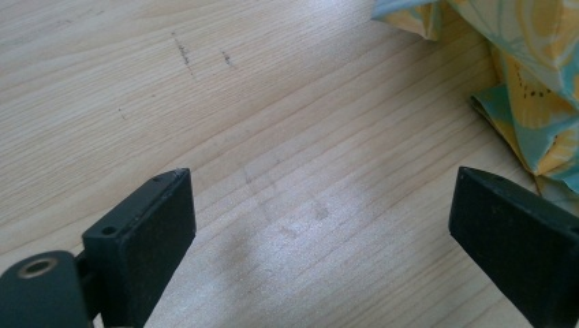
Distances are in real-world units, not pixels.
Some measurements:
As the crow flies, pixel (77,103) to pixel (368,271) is 171 mm.
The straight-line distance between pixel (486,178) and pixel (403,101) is 71 mm.
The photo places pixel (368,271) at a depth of 114 mm.
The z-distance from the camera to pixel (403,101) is 144 mm.
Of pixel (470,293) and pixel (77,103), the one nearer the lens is pixel (470,293).
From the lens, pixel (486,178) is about 83 mm away.
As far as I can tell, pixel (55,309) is 48 mm from the camera.
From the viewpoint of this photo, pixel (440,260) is 114 mm away.
